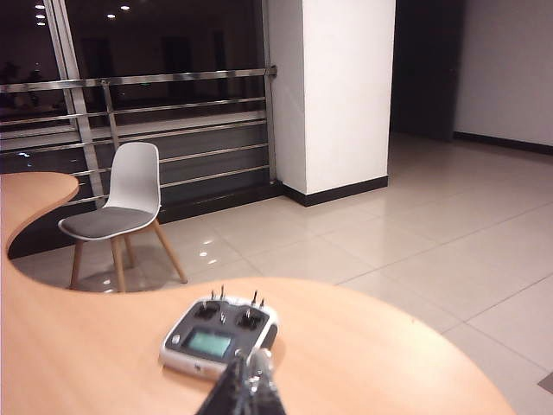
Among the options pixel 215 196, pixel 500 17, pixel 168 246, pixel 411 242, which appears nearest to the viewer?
pixel 168 246

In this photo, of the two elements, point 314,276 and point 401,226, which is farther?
point 401,226

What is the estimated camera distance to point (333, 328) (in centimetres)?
72.8

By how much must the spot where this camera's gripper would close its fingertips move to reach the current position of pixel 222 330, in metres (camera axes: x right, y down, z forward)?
(-0.090, 0.171, 0.564)

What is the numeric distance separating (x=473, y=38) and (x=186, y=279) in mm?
4189

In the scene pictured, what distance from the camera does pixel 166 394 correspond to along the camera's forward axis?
0.60 m

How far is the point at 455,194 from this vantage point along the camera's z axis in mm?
3619

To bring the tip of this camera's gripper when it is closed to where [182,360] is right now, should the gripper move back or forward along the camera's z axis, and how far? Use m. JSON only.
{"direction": "forward", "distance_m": 0.529}

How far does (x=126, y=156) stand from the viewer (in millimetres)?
2285

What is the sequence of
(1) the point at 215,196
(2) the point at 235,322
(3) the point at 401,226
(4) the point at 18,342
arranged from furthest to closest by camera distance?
(1) the point at 215,196 > (3) the point at 401,226 > (4) the point at 18,342 > (2) the point at 235,322

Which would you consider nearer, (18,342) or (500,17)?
(18,342)

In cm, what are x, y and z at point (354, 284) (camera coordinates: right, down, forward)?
(43.0, 46.2, 231.0)

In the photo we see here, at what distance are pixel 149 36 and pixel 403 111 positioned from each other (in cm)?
353.9

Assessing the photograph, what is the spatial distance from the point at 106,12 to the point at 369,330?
3.13 meters

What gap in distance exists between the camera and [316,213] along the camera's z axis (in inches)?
133.11

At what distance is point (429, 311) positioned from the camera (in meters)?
2.02

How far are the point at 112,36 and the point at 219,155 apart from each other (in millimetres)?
1229

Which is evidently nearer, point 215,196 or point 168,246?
point 168,246

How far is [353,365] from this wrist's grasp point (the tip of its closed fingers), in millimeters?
602

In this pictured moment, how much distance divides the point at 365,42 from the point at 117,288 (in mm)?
2651

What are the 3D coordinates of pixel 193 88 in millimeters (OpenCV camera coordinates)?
(-741, -985, 3299)

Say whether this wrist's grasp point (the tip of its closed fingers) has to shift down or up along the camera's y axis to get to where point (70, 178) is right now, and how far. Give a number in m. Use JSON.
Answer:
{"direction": "up", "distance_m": 0.167}

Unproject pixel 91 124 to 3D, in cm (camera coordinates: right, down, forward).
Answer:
(-146.7, -62.6, 304.3)

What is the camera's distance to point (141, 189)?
7.350 feet

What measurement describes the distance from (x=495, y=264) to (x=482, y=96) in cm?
290.8

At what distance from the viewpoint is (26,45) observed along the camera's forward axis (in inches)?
109.79

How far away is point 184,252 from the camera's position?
2827 mm
